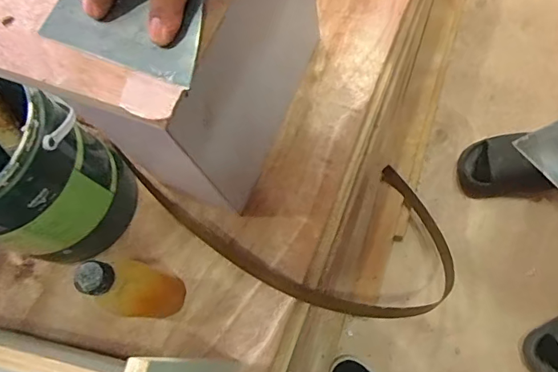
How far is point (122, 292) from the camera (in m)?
0.466
